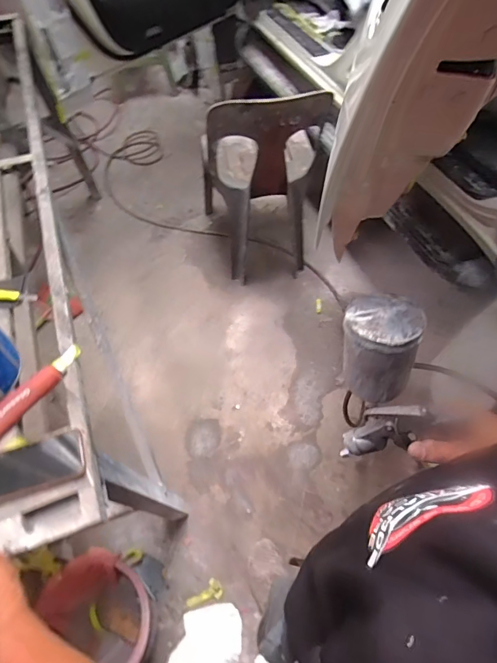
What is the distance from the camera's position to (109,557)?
1072 millimetres

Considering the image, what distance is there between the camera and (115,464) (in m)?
0.750

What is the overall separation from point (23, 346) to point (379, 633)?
125.9 cm

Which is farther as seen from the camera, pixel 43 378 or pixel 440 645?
pixel 43 378

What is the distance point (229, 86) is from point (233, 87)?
3.7 cm

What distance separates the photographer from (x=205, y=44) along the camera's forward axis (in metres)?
2.345

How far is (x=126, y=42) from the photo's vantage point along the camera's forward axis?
1.540m

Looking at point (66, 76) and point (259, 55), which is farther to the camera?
point (259, 55)

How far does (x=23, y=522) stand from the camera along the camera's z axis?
57.6 cm

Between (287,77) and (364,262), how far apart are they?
0.935m

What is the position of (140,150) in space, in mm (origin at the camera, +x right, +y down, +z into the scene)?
(-651, -1074, 2425)

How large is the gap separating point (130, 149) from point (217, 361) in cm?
153.7

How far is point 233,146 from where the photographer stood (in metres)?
1.654

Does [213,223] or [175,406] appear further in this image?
[213,223]

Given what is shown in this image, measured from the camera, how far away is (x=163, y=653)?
1.135 meters

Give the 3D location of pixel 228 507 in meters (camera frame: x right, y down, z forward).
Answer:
(-0.067, 0.567, 1.332)

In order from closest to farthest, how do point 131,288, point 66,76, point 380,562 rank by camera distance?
1. point 380,562
2. point 66,76
3. point 131,288

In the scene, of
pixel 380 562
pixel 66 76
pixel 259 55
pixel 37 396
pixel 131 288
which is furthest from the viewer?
pixel 259 55

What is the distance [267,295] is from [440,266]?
73.0 cm

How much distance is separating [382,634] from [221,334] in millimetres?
1525

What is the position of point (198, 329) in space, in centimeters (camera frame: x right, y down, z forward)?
(-20.9, -0.9, 167.1)

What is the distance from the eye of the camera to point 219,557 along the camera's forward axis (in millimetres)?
1257

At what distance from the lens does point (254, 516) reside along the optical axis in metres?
1.317
